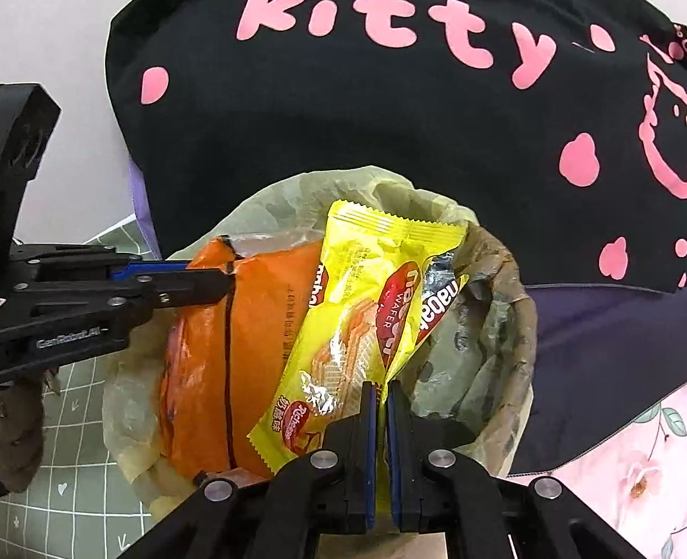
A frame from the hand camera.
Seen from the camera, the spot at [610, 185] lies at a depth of 31.4 cm.
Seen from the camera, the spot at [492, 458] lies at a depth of 8.8 cm.
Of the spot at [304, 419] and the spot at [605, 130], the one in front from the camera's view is the spot at [304, 419].
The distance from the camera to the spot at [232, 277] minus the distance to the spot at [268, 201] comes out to -4.5 cm.
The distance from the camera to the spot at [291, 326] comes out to 15.9 cm.
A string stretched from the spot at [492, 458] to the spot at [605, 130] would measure 38.5 cm.
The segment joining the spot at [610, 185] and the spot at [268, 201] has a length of 39.2 cm.
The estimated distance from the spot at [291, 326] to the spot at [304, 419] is 4.9 cm.
